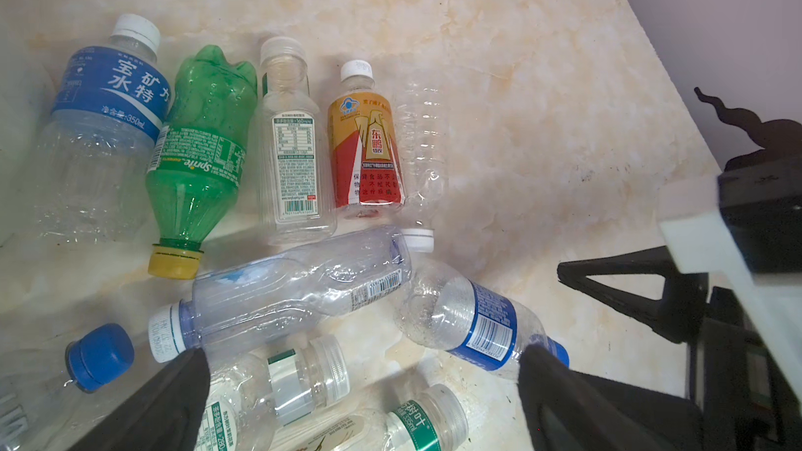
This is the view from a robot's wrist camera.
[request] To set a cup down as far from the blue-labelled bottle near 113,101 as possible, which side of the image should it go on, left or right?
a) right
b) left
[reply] a)
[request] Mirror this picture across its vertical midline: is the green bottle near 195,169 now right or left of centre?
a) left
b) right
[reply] b)
